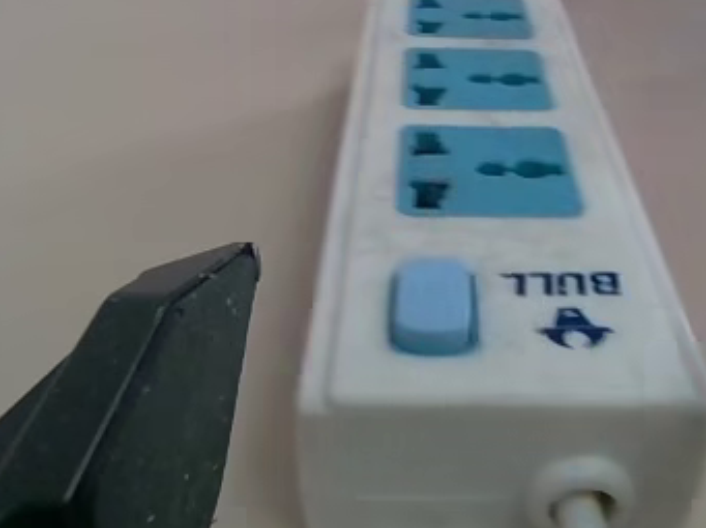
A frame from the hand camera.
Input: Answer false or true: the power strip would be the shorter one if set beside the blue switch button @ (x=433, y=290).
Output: false
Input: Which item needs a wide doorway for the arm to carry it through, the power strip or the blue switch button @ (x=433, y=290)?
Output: the power strip
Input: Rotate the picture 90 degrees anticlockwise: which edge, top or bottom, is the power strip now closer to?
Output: top
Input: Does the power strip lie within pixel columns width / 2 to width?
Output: yes
